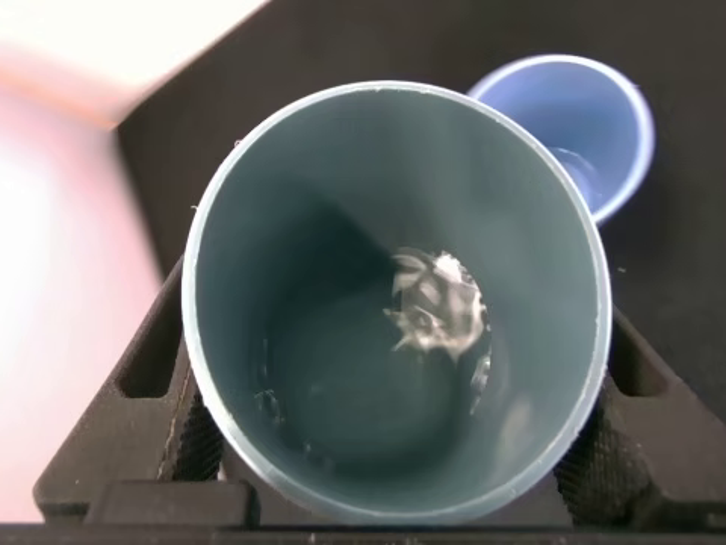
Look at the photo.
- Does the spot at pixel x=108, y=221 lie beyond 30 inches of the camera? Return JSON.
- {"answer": false}
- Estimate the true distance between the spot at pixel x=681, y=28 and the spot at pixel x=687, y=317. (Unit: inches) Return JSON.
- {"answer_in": 6.5}
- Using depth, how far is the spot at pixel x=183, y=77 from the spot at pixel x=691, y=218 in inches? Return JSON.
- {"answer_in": 15.8}
